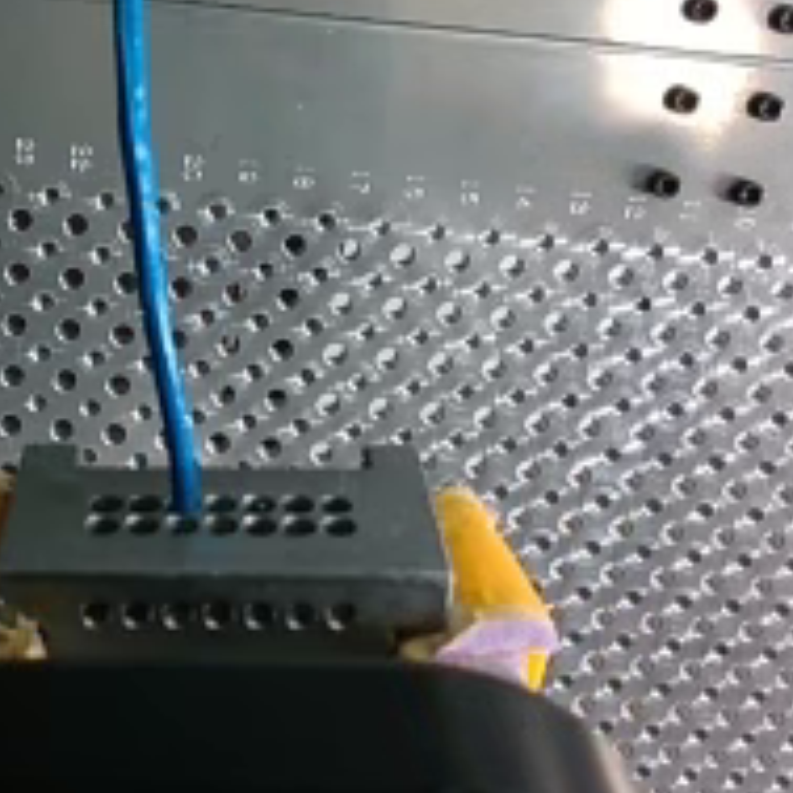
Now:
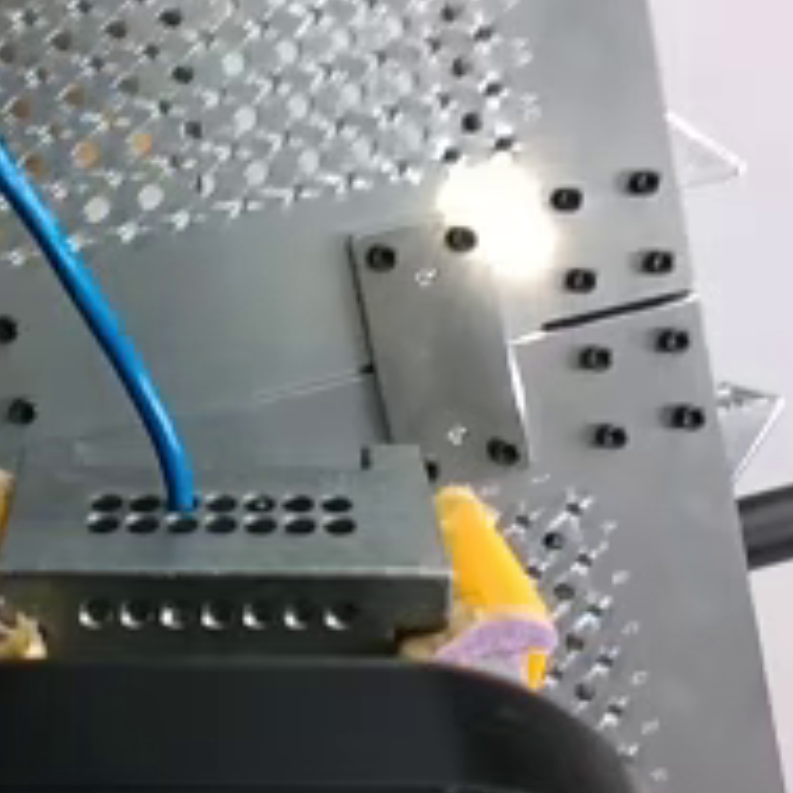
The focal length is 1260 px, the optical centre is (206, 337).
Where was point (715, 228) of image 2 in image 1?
out of view
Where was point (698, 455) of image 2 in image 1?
out of view
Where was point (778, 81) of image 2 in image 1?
out of view
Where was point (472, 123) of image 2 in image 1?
out of view
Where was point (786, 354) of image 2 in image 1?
out of view
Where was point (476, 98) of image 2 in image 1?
out of view
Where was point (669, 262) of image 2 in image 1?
out of view
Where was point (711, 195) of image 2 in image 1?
out of view
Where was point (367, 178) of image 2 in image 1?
out of view
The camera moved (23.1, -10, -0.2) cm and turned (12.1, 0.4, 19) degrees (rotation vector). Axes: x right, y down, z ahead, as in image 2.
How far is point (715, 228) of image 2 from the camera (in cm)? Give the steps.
Same point in image 1: out of view, so can't triangulate
Depth ≈ 48.9 cm
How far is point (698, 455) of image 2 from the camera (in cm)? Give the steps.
Same point in image 1: out of view, so can't triangulate
Depth ≈ 47.8 cm
